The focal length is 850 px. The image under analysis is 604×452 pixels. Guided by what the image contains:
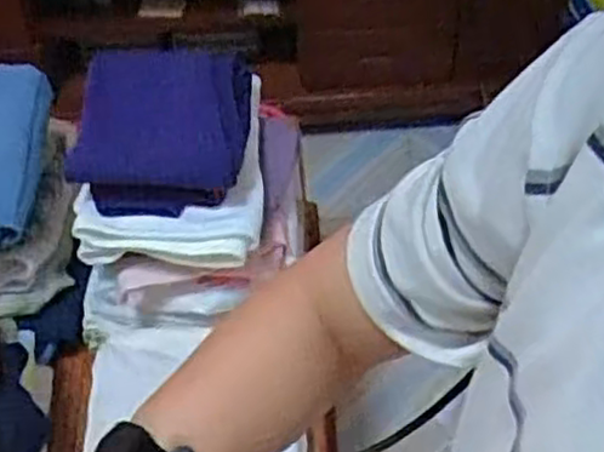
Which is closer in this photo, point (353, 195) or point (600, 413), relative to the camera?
point (600, 413)

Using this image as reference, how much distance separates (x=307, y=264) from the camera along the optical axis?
0.433 m

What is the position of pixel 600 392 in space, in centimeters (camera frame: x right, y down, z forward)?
(8.2, 4.5, 23.8)

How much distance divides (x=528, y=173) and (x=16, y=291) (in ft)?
2.768

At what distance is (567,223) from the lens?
0.259 meters

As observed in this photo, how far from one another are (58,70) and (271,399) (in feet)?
5.232

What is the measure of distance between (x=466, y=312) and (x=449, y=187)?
5.6 centimetres

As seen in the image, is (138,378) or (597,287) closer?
(597,287)

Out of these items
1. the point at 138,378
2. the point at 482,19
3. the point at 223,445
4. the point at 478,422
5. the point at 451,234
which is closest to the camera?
the point at 478,422

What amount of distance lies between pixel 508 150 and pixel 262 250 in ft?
2.311

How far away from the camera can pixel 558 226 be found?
0.264m

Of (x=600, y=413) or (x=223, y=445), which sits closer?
(x=600, y=413)

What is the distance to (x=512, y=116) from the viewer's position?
31.4cm

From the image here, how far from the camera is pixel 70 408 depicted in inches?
39.74

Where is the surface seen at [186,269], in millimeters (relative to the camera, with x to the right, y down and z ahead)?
(-131, 49, 972)

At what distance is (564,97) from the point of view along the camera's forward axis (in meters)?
0.281

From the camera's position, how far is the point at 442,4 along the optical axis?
69.34 inches

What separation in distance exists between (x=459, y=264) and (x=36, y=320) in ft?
2.598

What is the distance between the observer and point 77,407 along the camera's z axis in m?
1.013

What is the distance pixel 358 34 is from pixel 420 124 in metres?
0.301

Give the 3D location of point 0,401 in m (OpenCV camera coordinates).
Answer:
(-0.290, 0.169, 0.833)

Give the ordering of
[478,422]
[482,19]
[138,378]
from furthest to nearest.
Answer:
[482,19], [138,378], [478,422]

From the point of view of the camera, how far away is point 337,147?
2003 mm
